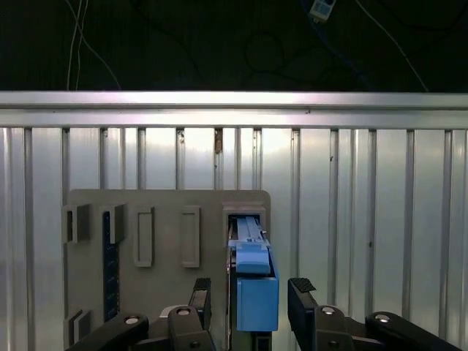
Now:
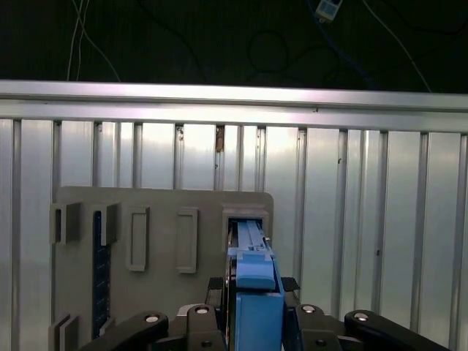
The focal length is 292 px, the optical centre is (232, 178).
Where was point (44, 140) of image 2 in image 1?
[54, 146]
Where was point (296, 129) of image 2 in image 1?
[290, 129]
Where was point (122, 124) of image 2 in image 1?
[126, 130]
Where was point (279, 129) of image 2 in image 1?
[274, 130]
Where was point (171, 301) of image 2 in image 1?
[177, 295]
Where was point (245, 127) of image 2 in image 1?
[242, 129]
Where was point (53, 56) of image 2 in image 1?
[53, 62]
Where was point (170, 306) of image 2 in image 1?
[174, 301]
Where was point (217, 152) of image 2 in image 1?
[216, 153]
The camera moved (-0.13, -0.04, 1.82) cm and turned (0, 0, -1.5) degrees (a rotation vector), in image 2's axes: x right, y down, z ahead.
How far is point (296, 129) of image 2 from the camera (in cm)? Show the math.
Match in image 1: (290, 129)
Lens distortion: small
Corrected for the turn = (290, 129) rotated by (0, 0, 1.5) degrees = (291, 131)
Parallax in x = 291 - 296 = -5 px, too small to triangulate
Depth ~ 28.2 cm
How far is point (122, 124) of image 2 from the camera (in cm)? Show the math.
Match in image 1: (126, 130)
Lens distortion: small
Corrected for the turn = (126, 130) rotated by (0, 0, 1.5) degrees = (127, 127)
Parallax in x = 127 - 122 = 5 px, too small to triangulate
Depth ~ 28.2 cm
